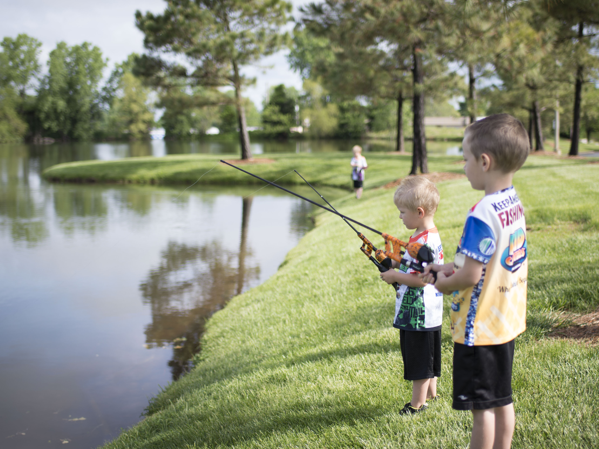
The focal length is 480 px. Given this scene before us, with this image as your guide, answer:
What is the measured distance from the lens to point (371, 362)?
13.4 ft

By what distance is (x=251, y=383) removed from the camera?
4.38 metres

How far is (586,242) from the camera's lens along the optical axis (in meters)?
6.26

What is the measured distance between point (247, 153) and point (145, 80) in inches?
280

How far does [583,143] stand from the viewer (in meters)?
46.4

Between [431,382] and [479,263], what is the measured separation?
1.52 meters

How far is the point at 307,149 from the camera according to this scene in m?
49.4

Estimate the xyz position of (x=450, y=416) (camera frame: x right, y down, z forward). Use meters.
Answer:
(0.93, 1.18, 2.96)

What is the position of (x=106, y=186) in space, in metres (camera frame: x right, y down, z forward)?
(-9.72, -1.90, 24.51)

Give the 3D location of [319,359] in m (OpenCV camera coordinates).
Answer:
(0.19, 1.27, 4.53)

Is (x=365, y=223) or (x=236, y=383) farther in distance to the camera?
(x=365, y=223)

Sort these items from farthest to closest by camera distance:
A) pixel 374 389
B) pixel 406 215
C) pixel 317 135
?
pixel 317 135 > pixel 374 389 > pixel 406 215

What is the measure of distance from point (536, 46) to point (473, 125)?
21.2 metres

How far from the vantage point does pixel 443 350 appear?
158 inches

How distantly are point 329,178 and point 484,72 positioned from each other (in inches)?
391

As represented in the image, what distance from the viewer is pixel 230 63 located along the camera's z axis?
27.2 meters

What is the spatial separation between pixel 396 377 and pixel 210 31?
25541 mm

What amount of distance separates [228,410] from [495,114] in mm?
3068

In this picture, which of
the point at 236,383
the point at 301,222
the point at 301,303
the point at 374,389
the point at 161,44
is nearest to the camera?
the point at 374,389

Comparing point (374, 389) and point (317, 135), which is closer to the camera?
point (374, 389)

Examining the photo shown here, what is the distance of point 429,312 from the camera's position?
292 cm

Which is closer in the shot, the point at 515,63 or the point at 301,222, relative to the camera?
the point at 301,222

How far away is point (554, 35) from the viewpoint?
19669 millimetres
